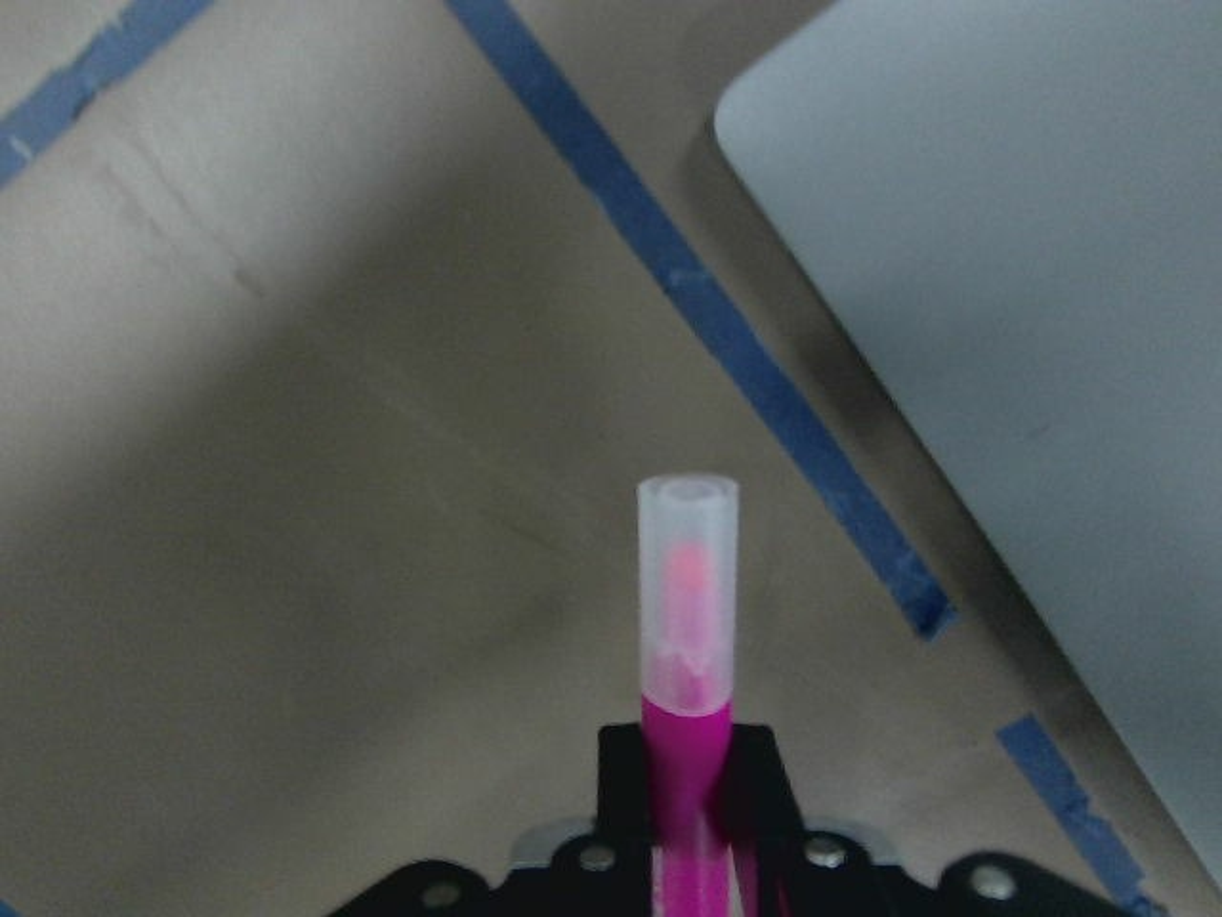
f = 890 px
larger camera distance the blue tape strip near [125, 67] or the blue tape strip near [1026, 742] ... The blue tape strip near [1026, 742].
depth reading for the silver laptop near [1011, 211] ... 17.3 centimeters.
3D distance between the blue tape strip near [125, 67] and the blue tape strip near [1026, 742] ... 24.8 centimeters.
